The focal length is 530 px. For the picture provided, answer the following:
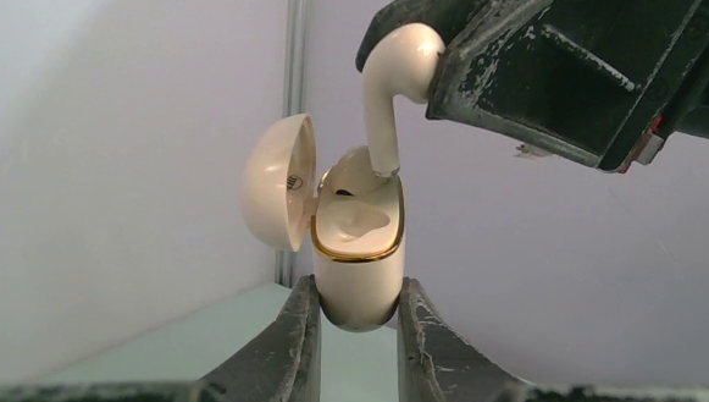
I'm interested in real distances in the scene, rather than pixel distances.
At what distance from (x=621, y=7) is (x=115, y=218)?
2.463ft

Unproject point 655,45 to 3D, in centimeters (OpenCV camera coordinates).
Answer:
(8.0, -4.1, 13.7)

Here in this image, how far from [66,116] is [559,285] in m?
0.730

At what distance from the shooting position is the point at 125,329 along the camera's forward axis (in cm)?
81.0

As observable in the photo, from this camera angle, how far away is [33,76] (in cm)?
63.4

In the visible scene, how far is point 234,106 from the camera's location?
0.904 metres

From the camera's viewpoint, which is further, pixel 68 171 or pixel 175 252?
pixel 175 252

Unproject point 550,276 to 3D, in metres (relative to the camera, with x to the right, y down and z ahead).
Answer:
(0.306, 0.118, 0.801)

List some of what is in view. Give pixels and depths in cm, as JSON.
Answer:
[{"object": "charging case", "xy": [355, 262], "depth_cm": 11.8}, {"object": "matching beige earbud", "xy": [391, 84], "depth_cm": 10.4}]

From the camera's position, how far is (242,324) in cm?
89.0

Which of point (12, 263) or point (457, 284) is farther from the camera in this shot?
point (457, 284)

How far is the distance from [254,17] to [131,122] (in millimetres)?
285

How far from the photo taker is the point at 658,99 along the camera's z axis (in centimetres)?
14.3

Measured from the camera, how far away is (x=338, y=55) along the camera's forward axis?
3.118 feet

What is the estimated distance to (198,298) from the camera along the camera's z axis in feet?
3.023

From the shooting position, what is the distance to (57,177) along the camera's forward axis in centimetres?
68.1

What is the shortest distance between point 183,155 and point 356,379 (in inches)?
17.13

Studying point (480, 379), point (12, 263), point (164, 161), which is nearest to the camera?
point (480, 379)
